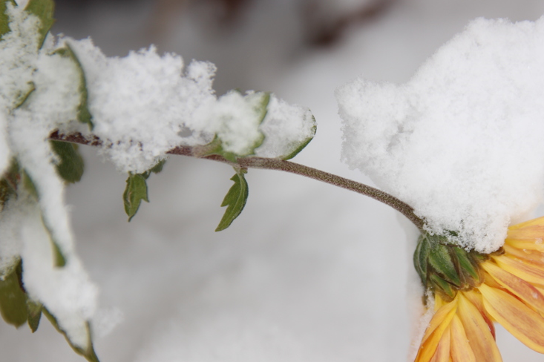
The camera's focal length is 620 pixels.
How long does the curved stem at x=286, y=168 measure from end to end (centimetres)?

About 6.8 cm.

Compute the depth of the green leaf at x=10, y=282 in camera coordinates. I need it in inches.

That's 3.9 in.

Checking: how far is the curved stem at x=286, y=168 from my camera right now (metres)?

It's about 0.111 m away.

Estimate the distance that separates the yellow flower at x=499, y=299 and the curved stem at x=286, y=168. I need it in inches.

The distance is about 1.9 in.

